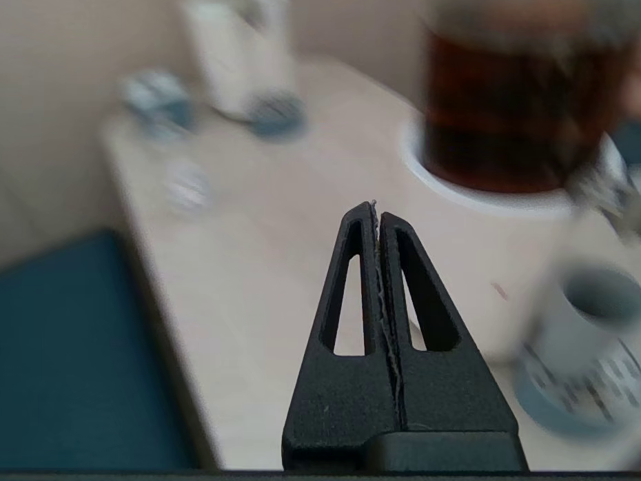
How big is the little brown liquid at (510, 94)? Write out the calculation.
Actual size ≈ 15.1 cm
Edges: (428, 89), (619, 101)
Size in pixels = √((619 − 428)² + (101 − 89)²) = 191 px
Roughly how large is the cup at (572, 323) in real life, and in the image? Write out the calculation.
Actual size ≈ 13.0 cm
Edges: (533, 357), (629, 275)
Size in pixels = √((629 − 533)² + (357 − 275)²) = 126 px
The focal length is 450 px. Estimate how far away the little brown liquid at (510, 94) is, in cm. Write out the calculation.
Depth = focal length × actual size ÷ size in pixels = 450 × 15.1 ÷ 191 = 35.6 cm
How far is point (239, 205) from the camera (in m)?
0.82
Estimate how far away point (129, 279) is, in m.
1.15
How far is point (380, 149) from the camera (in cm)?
92.0
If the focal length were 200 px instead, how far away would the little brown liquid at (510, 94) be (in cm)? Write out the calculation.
Depth = focal length × actual size ÷ size in pixels = 200 × 15.1 ÷ 191 = 15.8 cm
